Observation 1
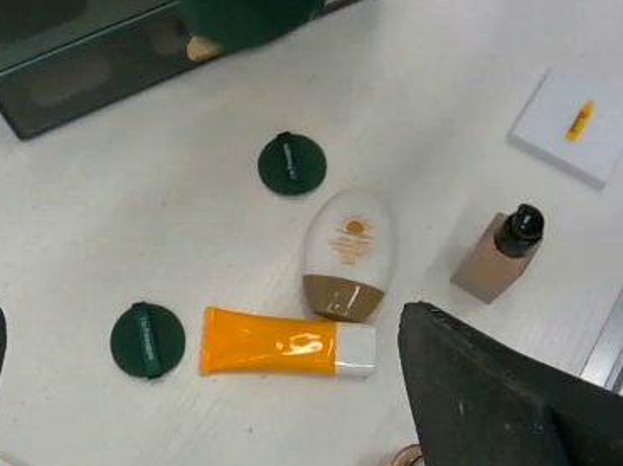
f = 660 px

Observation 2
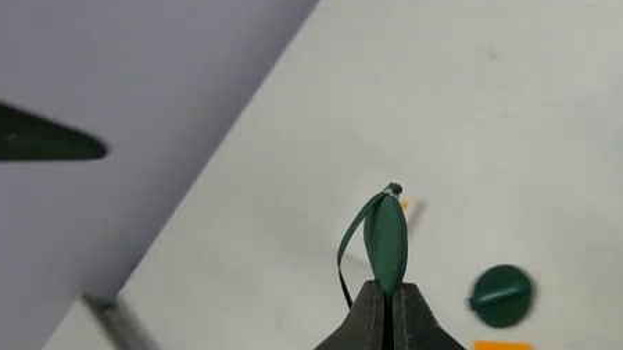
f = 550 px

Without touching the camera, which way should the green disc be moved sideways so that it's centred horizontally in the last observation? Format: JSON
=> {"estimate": "left"}
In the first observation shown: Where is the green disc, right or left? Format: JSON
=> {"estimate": "left"}
